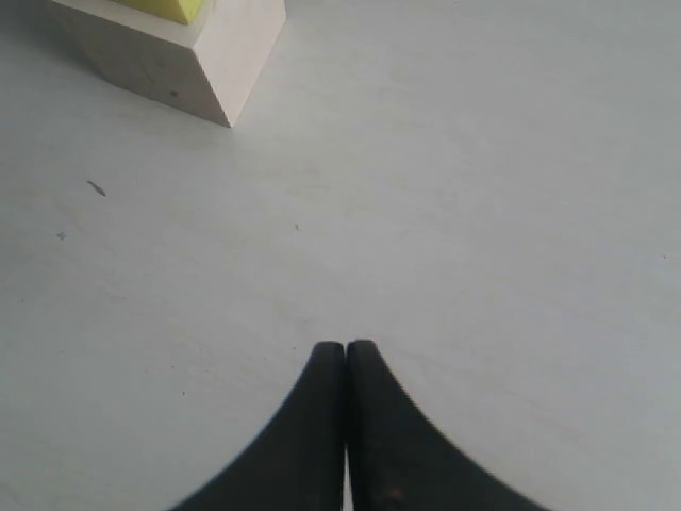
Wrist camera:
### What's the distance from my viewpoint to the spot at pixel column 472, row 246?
29.0 cm

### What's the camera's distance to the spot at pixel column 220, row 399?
27.3 cm

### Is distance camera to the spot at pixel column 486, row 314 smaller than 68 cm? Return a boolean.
True

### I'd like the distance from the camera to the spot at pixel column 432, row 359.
27.5 cm

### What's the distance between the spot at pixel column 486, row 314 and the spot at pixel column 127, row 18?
22.6 cm

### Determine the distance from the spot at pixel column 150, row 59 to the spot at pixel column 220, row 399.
17.5 cm

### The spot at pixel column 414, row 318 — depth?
28.1 cm

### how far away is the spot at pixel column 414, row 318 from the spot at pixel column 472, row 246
5.2 cm

